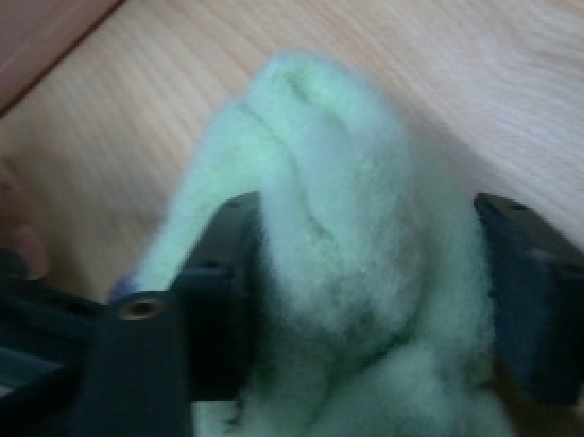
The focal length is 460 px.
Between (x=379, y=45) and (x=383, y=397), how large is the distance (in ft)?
0.35

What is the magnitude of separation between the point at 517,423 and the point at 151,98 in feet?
0.52

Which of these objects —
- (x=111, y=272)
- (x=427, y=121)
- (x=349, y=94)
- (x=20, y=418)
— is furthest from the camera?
(x=111, y=272)

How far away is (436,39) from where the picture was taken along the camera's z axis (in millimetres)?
133

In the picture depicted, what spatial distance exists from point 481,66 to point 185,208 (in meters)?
0.09

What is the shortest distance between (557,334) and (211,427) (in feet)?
0.19

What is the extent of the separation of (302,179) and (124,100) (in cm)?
12.6

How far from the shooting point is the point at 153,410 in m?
0.05

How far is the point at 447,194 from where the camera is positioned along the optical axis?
9.0 cm

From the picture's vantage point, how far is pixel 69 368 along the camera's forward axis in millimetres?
75

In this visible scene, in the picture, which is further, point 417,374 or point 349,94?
point 349,94

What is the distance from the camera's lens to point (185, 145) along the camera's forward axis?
0.16 meters

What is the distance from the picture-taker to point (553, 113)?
0.11 meters

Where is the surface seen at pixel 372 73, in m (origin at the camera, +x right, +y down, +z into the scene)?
(0.025, -0.044, 0.138)

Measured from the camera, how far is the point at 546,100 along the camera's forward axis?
0.368ft

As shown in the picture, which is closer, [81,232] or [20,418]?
[20,418]

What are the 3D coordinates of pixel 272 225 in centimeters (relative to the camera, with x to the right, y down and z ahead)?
(-0.3, 0.1, 8.3)

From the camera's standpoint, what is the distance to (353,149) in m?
0.08

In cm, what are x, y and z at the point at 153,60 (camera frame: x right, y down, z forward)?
(-5.4, -6.3, 18.6)

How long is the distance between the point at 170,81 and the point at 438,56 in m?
0.10

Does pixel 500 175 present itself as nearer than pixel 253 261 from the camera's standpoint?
No

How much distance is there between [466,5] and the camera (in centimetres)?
13.2

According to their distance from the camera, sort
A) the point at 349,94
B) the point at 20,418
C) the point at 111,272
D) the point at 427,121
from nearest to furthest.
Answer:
the point at 20,418 < the point at 349,94 < the point at 427,121 < the point at 111,272
